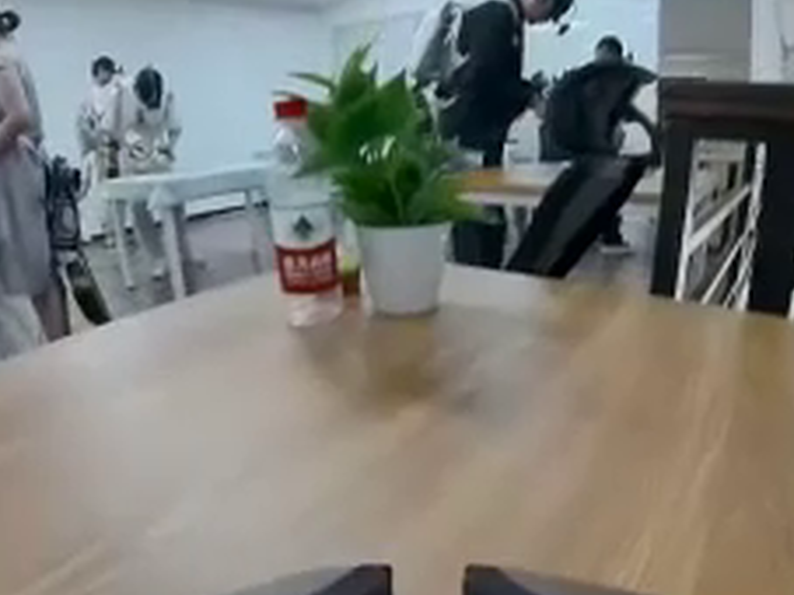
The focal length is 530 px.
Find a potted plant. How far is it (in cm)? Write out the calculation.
Location: (386, 159)
Edges: (348, 59), (439, 302)
Apparent size = √((439 − 348)² + (302 − 59)²) = 259 px
Real size ≈ 29.8 cm
Distance from the camera = focal length × real size / apparent size = 530 × 29.8 / 259 = 61.0 cm
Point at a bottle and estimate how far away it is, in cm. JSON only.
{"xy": [299, 197], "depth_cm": 54.8}
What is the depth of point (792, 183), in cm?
65.2
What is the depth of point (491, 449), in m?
0.371
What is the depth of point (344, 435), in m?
0.391
